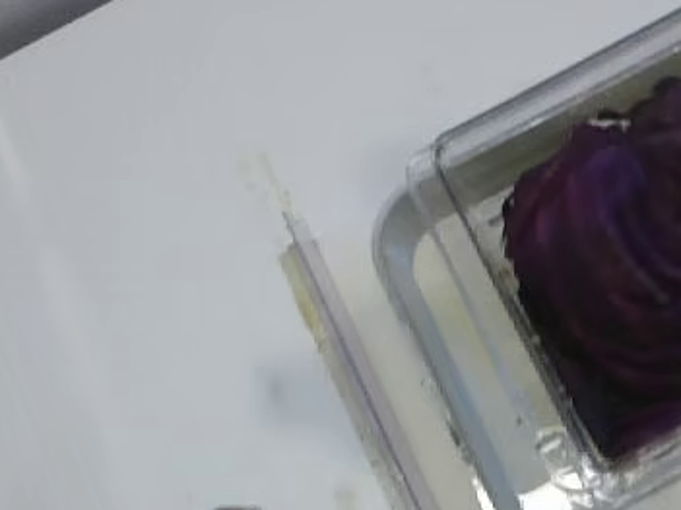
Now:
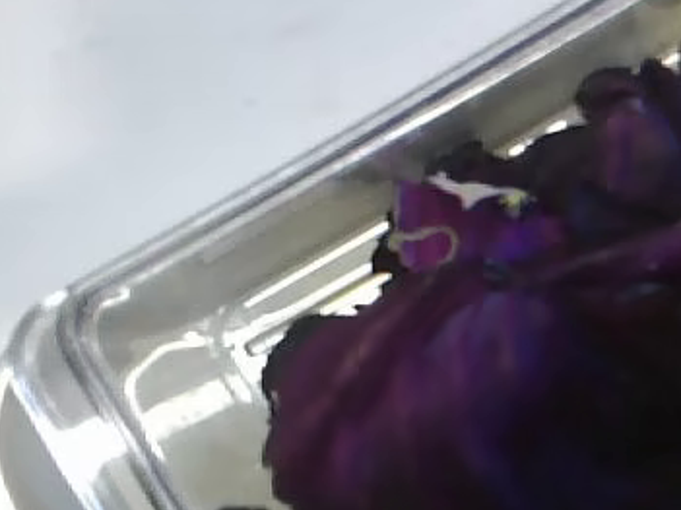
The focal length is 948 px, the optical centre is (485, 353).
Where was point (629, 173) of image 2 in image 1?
[677, 112]
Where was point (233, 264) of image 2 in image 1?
[490, 166]
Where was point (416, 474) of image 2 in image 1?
[572, 224]
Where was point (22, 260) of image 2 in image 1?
[383, 181]
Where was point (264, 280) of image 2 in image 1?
[501, 183]
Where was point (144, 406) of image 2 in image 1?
[436, 243]
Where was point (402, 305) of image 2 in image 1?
[570, 151]
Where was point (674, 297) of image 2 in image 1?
out of view
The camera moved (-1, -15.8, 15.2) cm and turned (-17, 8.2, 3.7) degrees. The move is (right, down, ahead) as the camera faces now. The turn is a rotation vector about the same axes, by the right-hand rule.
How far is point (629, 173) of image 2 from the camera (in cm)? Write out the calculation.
Same point in image 1: (677, 112)
Lens distortion: small
Corrected for the turn = (677, 112) rotated by (17, -8.2, -3.7) degrees = (527, -224)
Disparity in y = -224 - 173 = -397 px
Pixels from centre = -224 - 353 = -577 px
Depth = (focal length * move down - pixels from centre * move ahead) / disparity = (948 * (-15.8) - (-577) * 15.2) / (-397) = (-14978.4 - (-8770.4)) / (-397) = -6208 / (-397) = 15.6 cm
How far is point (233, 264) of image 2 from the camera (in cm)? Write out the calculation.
Same point in image 1: (490, 166)
Lens distortion: small
Corrected for the turn = (490, 166) rotated by (17, -8.2, -3.7) degrees = (322, -154)
Disparity in y = -154 - 264 = -418 px
Pixels from centre = -154 - 353 = -507 px
Depth = (focal length * move down - pixels from centre * move ahead) / disparity = (948 * (-15.8) - (-507) * 15.2) / (-418) = (-14978.4 - (-7706.4)) / (-418) = -7272 / (-418) = 17.4 cm
